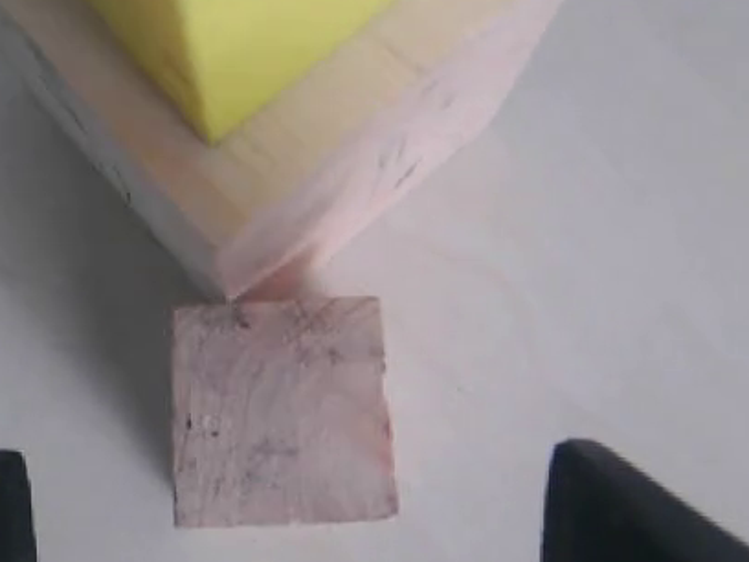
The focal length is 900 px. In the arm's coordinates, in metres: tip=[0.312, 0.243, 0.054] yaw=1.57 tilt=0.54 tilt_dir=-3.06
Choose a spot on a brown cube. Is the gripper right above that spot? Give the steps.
Brown cube: at (283, 425)
Where the gripper would land: (292, 494)
Offset right in the image: about -0.002 m
Offset up in the image: about 0.012 m
Image right, in the arm's axes = (cos(yaw), sin(yaw)) = (cos(1.57), sin(1.57)) = (0.001, 1.000)
Image up, in the arm's axes = (-sin(yaw), cos(yaw)) = (-1.000, 0.001)
Move = offset right * image right + offset up * image up = -0.002 * (0.001, 1.000) + 0.012 * (-1.000, 0.001) = (-0.012, -0.002) m
New position = tip + move = (0.312, 0.243) + (-0.012, -0.002) = (0.300, 0.241) m
Length of the move = sqrt((-0.012)^2 + (-0.002)^2) = 0.012 m
Lined up (within 0.02 m)? 0.012 < 0.02, so yes
